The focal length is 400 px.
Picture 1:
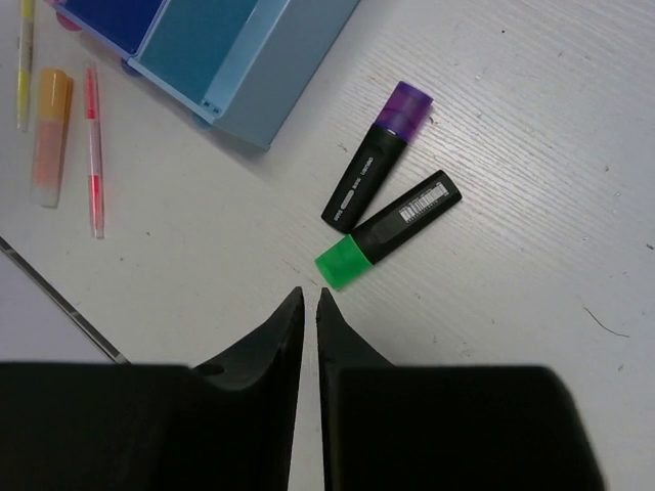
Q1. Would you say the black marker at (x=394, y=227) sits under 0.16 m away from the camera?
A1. No.

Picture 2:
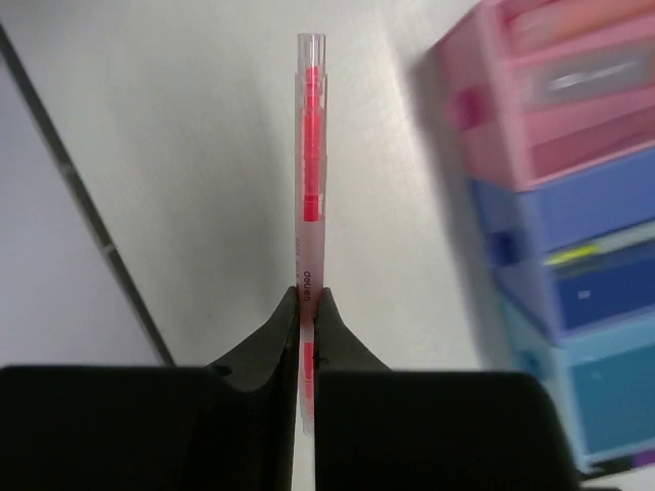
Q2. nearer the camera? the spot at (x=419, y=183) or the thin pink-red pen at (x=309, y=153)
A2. The thin pink-red pen at (x=309, y=153).

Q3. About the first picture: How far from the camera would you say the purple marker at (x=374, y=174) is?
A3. 0.264 m.

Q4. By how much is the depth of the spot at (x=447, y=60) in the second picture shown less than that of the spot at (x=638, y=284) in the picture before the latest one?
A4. 0.033 m.

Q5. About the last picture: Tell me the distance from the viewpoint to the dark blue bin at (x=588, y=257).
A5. 0.238 m.

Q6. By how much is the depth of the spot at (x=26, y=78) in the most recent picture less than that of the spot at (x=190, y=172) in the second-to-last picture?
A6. 0.097 m.

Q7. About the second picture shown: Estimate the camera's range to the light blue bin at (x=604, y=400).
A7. 0.233 m.

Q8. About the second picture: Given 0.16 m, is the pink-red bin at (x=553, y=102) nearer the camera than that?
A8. No.

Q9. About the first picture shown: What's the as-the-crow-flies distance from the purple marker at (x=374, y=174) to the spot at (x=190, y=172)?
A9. 0.152 m.

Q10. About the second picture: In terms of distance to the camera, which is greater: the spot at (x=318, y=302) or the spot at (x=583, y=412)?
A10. The spot at (x=583, y=412).

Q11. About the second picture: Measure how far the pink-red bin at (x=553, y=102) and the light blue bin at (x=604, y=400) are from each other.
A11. 0.173 m.

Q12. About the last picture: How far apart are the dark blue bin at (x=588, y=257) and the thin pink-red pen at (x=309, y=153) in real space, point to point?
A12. 0.202 m.

